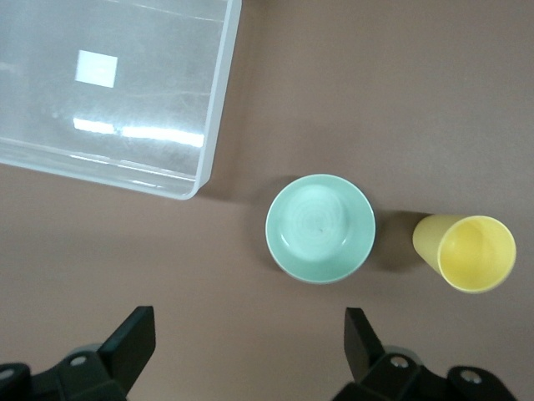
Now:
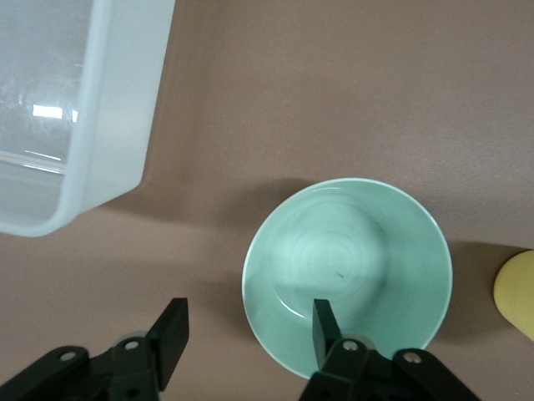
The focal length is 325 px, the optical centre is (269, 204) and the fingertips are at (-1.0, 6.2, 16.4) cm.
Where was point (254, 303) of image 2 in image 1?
[273, 244]
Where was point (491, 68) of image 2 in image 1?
[405, 110]
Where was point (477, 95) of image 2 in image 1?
[397, 125]
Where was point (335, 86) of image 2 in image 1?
[315, 124]
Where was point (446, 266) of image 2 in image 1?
[373, 221]
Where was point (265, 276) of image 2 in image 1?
[278, 230]
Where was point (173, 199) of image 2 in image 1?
[226, 188]
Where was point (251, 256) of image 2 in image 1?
[269, 218]
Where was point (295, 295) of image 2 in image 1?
[295, 241]
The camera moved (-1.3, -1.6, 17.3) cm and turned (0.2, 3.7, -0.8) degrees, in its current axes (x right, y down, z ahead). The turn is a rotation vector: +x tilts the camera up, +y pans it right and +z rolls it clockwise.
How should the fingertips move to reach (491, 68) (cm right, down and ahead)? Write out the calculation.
Same point in image 1: (405, 110)
Lens distortion: small
Corrected for the turn = (405, 110) rotated by (-0.2, -3.7, 0.8) degrees = (382, 115)
Parallax in x = 382 - 491 = -109 px
Pixels from centre = 382 - 269 = 113 px
Depth = (focal length * move right - pixels from centre * move ahead) / parallax = (325 * (-1.3) - 113 * 17.3) / (-109) = (-422.5 - 1954.9) / (-109) = -2377.4 / (-109) = 21.8 cm
Right of the camera ≈ 15.1 cm
Down from the camera ≈ -9.1 cm
Offset = (right, down, depth) - fingertips = (15.1, -9.1, 21.8) - (-1.0, 6.2, 16.4) = (16.1, -15.3, 5.4) cm
Is that point where the fingertips would close? no
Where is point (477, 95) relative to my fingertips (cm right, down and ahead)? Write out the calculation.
Same point in image 1: (397, 125)
Lens distortion: small
Corrected for the turn = (397, 125) rotated by (-0.2, -3.7, 0.8) degrees = (374, 130)
Parallax in x = 374 - 477 = -103 px
Pixels from centre = 374 - 269 = 105 px
Depth = (focal length * move right - pixels from centre * move ahead) / parallax = (325 * (-1.3) - 105 * 17.3) / (-103) = (-422.5 - 1816.5) / (-103) = -2239 / (-103) = 21.7 cm
Right of the camera ≈ 14.1 cm
Down from the camera ≈ -7.3 cm
Offset = (right, down, depth) - fingertips = (14.1, -7.3, 21.7) - (-1.0, 6.2, 16.4) = (15.1, -13.5, 5.3) cm
Is that point where the fingertips would close? no
